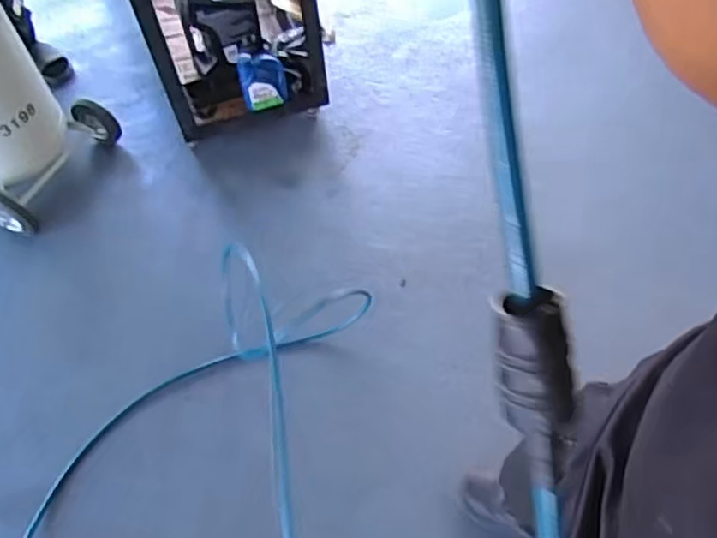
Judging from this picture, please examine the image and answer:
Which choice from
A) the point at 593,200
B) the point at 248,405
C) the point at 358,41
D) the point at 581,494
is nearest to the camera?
the point at 581,494

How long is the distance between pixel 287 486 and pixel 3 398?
76.9cm

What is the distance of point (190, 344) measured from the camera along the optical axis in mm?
1816

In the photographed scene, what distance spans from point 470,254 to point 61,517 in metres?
1.121

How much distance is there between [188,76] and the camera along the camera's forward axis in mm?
1983

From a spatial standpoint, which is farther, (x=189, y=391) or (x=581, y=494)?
(x=189, y=391)

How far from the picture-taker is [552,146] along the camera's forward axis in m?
1.789

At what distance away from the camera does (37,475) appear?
149.7 cm

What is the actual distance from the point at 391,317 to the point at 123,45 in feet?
4.693

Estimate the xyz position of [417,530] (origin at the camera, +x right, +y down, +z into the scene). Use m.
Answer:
(0.118, 0.518, 1.243)

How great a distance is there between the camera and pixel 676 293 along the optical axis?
69.73 inches

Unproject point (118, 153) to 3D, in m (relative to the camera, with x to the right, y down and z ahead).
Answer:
(-0.709, -0.341, 1.903)

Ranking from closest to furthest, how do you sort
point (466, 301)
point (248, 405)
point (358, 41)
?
point (248, 405)
point (466, 301)
point (358, 41)

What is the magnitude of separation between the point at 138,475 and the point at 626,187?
1.459 metres

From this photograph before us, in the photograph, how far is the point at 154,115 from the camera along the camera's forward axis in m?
2.016

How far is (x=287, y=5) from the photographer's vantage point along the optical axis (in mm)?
2206

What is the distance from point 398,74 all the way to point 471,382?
1113mm

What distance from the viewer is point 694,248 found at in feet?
5.696

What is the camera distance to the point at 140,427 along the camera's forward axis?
1.398 m

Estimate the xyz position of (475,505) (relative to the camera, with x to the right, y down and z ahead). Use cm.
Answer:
(23.9, 47.9, 126.9)

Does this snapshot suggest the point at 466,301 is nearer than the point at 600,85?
Yes

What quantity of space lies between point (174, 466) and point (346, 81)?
1302 millimetres

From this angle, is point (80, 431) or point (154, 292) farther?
point (154, 292)
